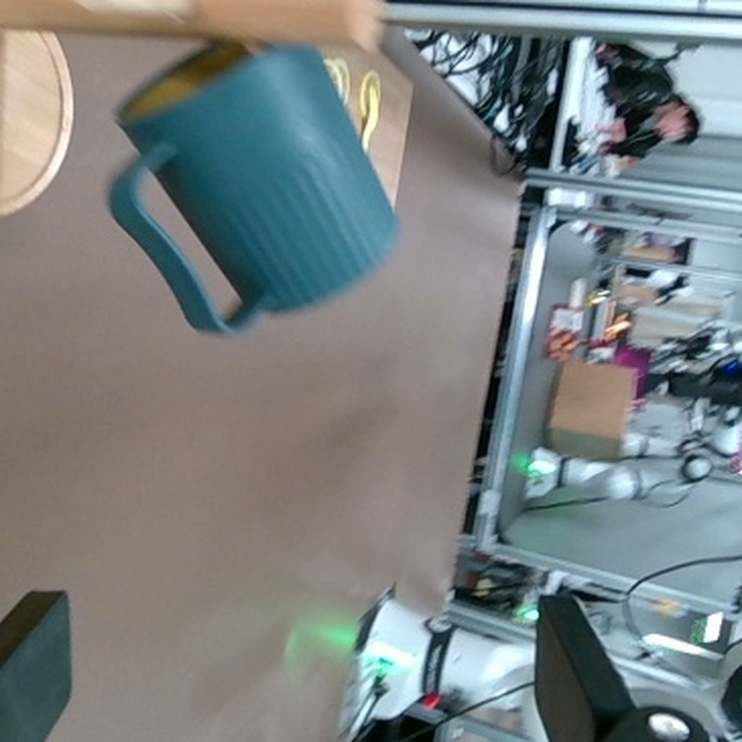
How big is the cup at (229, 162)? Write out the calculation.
Real size ≈ 10.0 cm
Endpoints: (183, 64), (298, 308)
Apparent size = √((298 − 183)² + (308 − 64)²) = 270 px
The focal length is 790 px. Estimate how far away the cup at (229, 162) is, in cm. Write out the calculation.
Depth = focal length × real size / apparent size = 790 × 10.0 / 270 = 29.3 cm
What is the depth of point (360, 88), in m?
0.93
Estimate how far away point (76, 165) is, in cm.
54.7
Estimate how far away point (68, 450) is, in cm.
58.9
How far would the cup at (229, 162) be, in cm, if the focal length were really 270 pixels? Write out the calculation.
Depth = focal length × real size / apparent size = 270 × 10.0 / 270 = 10.0 cm
